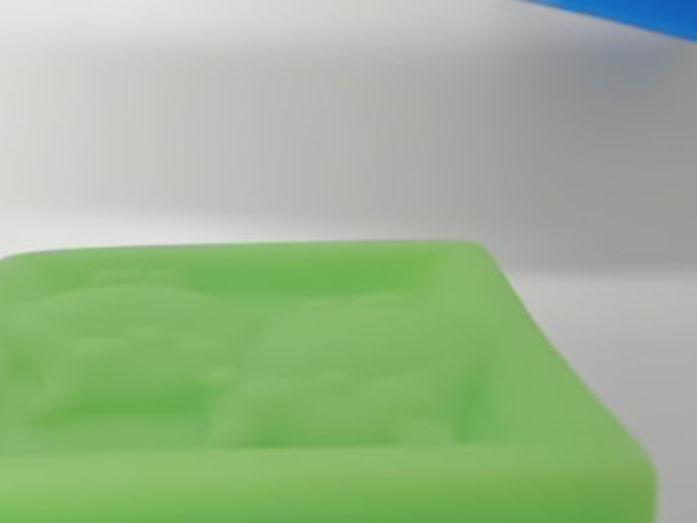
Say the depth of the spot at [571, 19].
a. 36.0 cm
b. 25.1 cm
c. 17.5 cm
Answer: b.
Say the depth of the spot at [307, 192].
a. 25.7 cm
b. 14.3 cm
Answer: a.
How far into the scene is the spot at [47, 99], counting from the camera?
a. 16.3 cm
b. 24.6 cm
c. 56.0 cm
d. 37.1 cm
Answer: b.
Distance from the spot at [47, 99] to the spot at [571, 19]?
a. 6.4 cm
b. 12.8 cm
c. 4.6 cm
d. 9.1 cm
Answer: b.
